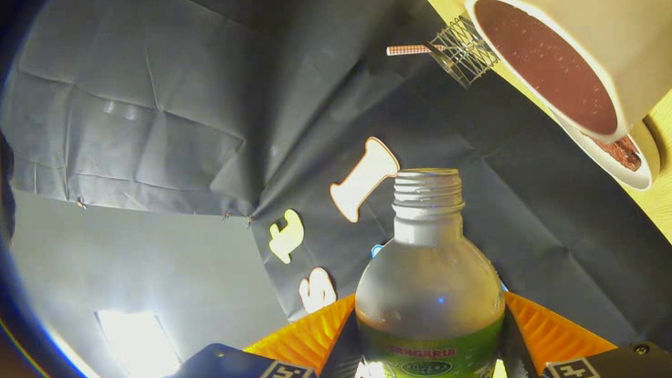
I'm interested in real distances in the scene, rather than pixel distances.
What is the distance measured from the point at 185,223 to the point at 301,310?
0.773 metres

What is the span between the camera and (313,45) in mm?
887

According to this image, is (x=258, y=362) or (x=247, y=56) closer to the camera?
(x=258, y=362)

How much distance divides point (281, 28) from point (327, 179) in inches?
24.13

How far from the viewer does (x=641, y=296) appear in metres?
0.299

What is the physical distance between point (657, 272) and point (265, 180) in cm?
142.4

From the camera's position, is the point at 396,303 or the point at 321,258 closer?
the point at 396,303

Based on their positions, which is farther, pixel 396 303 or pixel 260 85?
pixel 260 85

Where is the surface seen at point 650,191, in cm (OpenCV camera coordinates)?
(39.3, 1.0, 22.4)

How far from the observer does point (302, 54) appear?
0.911m

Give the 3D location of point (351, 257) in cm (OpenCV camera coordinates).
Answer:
(4.2, 25.0, 93.5)

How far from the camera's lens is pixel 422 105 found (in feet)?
2.566

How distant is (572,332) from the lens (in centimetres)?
7.5

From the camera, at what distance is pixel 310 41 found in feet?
2.862

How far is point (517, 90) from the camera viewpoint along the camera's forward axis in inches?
22.12

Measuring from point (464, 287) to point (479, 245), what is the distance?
1.895 ft

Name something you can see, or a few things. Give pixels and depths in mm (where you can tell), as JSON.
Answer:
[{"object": "white saucer", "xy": [623, 157], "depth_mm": 221}, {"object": "small uncapped bottle", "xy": [429, 310], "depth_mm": 95}, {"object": "white cup", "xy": [615, 19]}]

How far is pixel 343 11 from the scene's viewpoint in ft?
2.582
